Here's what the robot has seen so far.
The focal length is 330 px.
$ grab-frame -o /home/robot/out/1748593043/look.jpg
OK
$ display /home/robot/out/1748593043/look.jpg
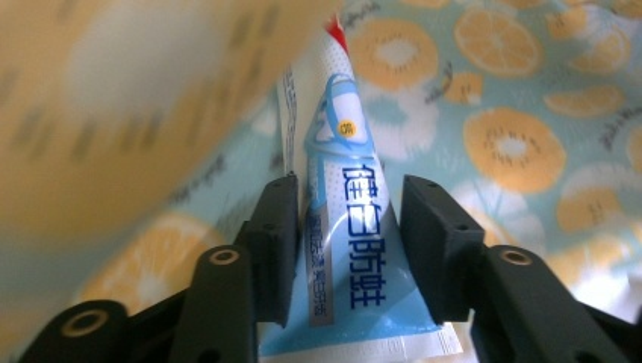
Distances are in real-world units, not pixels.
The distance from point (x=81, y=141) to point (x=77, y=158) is 0.008 m.
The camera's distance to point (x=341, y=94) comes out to 0.106 m.
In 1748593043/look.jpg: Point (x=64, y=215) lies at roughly 0.118 m from the camera.
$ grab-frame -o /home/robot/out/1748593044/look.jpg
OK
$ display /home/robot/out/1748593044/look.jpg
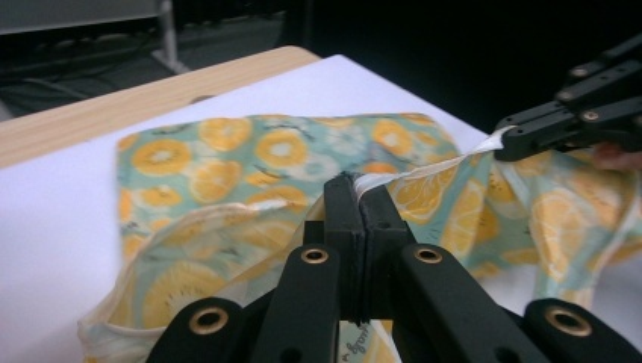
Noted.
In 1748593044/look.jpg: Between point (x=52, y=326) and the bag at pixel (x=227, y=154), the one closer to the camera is point (x=52, y=326).
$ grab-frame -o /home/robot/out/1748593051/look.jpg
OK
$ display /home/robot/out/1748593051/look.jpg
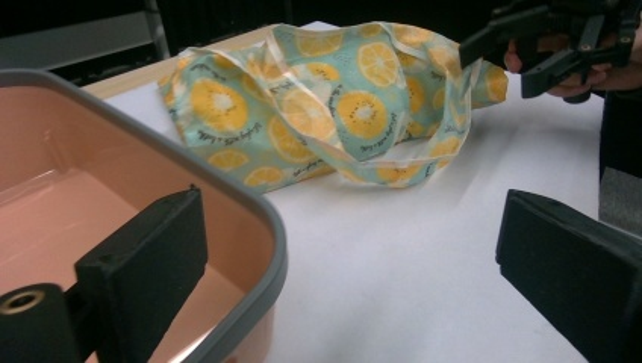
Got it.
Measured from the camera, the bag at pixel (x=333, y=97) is 0.294 m away.
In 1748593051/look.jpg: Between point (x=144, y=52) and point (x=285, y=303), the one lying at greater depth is point (x=144, y=52).
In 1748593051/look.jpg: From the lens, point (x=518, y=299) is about 0.223 m away.
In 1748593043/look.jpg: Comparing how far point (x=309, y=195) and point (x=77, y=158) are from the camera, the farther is point (x=77, y=158).
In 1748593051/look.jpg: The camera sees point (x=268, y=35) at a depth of 0.280 m.
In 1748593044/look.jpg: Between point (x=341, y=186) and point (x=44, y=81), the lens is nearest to point (x=341, y=186).
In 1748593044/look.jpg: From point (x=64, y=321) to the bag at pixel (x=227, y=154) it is 0.173 m.
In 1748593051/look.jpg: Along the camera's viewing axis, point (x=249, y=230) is 0.172 m out.
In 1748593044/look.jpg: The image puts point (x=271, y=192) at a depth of 0.282 m.
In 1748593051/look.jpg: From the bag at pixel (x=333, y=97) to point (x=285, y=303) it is 0.178 m.
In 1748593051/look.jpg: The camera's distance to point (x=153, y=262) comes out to 0.068 m.
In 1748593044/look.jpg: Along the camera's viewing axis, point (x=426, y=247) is 0.073 m out.
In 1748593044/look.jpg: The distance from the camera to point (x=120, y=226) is 0.251 m.
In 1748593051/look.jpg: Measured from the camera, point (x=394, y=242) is 0.253 m away.
